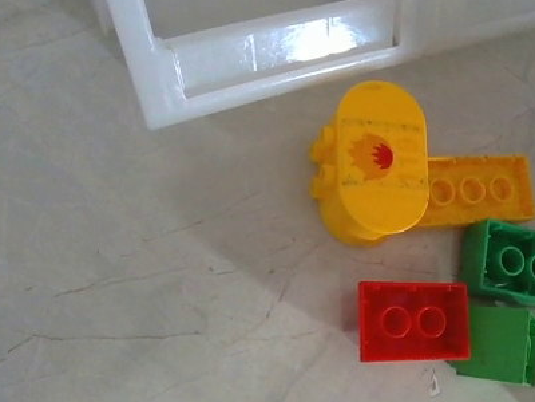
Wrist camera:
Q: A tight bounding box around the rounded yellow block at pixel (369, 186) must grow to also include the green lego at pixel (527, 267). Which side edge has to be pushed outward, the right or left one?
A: Right
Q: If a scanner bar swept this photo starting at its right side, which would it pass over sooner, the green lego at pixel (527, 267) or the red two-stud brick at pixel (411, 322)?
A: The green lego
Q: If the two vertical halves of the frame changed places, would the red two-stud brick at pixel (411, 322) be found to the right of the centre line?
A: No
